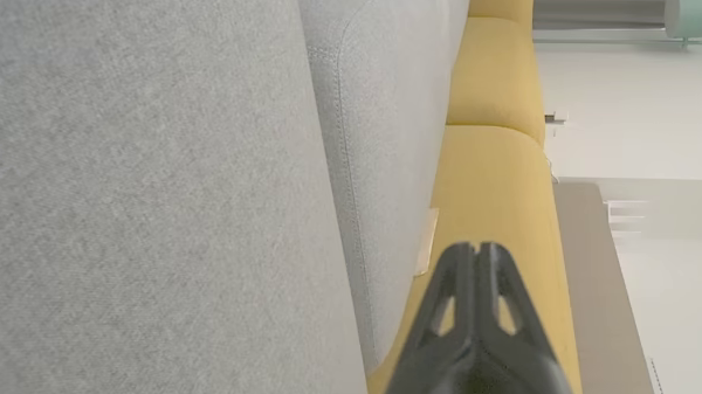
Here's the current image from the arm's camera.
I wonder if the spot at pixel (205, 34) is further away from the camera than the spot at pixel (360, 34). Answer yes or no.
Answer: no
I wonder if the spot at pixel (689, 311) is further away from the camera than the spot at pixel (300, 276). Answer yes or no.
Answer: yes
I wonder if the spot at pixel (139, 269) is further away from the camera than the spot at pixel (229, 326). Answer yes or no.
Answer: no
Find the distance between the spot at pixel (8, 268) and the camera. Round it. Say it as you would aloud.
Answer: seventeen centimetres
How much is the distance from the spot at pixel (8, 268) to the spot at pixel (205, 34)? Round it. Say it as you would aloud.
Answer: thirteen centimetres
